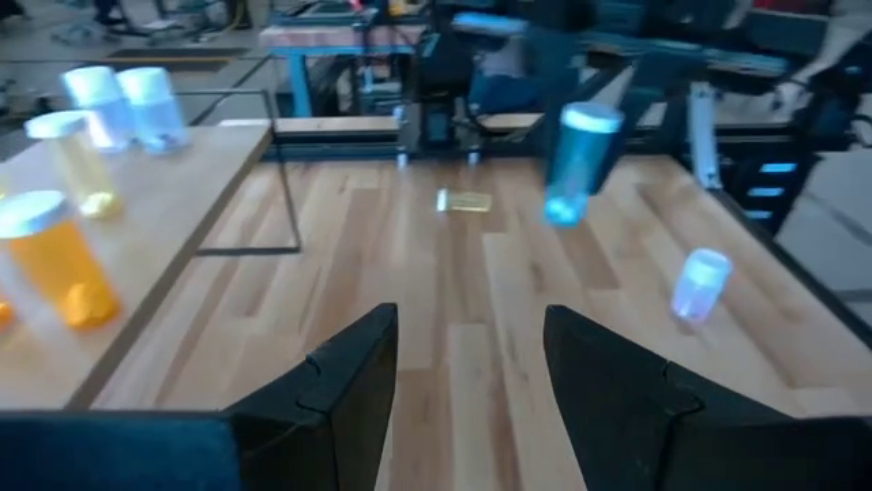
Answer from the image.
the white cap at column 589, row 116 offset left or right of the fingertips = Right: 64 mm.
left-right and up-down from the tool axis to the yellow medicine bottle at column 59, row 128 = Left: 236 mm, up: 34 mm.
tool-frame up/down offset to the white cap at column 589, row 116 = Up: 43 mm.
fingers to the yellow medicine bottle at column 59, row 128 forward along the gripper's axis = 170 mm.
